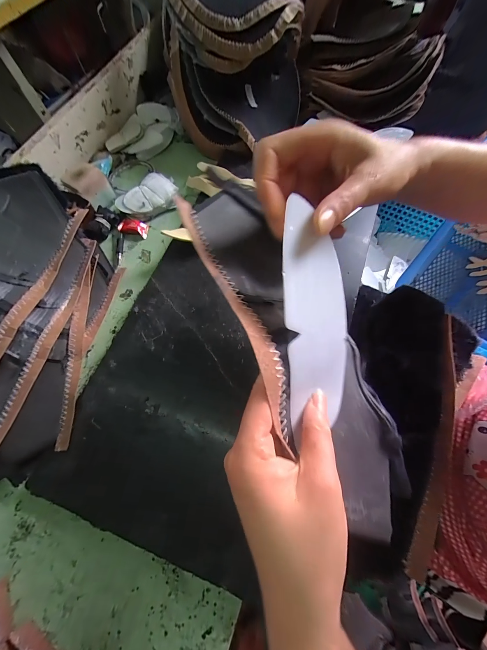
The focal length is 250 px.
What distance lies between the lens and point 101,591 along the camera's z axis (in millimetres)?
259

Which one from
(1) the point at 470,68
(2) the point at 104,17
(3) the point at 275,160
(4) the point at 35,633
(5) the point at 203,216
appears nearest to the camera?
(3) the point at 275,160

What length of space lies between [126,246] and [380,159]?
0.388m

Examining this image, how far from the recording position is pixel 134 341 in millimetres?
333

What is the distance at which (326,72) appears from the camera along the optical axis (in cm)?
47.2

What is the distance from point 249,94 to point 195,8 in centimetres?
13.5

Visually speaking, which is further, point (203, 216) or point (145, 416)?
point (145, 416)

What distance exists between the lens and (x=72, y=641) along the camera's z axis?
244 mm

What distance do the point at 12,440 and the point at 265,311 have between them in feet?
1.027

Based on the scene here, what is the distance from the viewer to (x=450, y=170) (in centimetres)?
21.8

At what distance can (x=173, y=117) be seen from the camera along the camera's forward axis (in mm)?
493

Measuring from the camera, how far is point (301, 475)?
0.138 meters

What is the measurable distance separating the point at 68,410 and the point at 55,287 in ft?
0.497

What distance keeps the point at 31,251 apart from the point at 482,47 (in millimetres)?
1210

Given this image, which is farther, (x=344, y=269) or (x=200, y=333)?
(x=344, y=269)

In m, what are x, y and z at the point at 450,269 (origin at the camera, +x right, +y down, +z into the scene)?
(0.529, -0.142, 0.629)

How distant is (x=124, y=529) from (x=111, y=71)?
723 mm

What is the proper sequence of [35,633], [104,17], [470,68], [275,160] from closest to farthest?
[275,160], [35,633], [470,68], [104,17]

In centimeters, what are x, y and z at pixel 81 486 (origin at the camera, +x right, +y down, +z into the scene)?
(-17.6, 17.5, 26.7)

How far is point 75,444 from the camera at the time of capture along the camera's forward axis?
0.285 meters

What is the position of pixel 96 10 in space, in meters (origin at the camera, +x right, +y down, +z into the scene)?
(-0.646, -1.381, 1.081)

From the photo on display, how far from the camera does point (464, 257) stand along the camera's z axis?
0.622 metres

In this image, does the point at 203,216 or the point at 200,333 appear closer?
the point at 203,216
